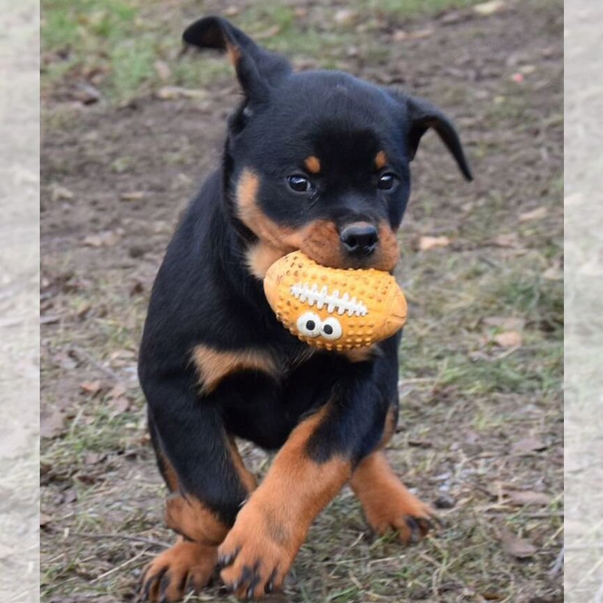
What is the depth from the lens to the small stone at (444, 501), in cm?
380.3
